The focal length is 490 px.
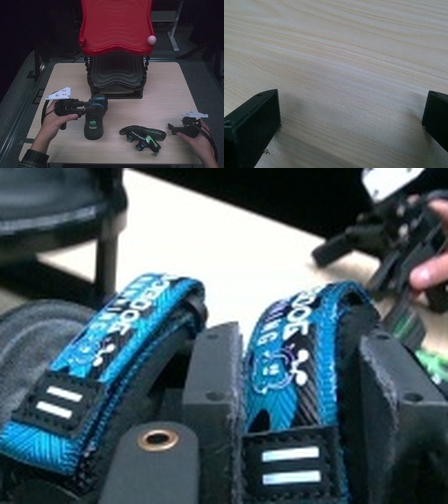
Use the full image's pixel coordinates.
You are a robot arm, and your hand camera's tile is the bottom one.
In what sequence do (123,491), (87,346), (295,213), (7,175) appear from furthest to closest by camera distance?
1. (295,213)
2. (7,175)
3. (87,346)
4. (123,491)

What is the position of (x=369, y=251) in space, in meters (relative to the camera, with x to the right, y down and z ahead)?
(0.152, -0.088, 0.497)

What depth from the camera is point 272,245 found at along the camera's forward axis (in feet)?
1.814

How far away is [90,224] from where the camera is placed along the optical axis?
297mm

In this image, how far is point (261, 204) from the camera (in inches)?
57.97

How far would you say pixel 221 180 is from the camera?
1473mm

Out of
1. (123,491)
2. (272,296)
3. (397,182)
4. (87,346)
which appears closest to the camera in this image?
(123,491)

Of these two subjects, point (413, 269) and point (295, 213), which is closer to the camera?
point (413, 269)

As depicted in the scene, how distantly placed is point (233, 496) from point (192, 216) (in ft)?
1.706

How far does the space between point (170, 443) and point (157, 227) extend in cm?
48.5

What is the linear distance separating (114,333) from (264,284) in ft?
1.278

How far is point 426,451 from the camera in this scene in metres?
0.072

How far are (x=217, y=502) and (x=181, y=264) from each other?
1.372 feet

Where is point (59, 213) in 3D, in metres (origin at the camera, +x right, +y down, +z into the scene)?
(-0.096, -0.071, 0.286)

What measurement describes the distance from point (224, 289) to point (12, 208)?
0.221 m

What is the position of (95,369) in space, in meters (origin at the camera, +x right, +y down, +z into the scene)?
(-0.025, 0.006, 0.095)

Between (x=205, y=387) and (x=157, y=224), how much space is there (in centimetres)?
47.7

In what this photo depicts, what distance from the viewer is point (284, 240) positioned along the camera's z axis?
56.9 cm

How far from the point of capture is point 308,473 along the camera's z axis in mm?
79

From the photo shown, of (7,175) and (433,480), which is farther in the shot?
(7,175)

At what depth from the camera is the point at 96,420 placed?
8.9 cm

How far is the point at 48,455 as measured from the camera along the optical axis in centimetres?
8.6

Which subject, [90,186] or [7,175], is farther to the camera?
[90,186]
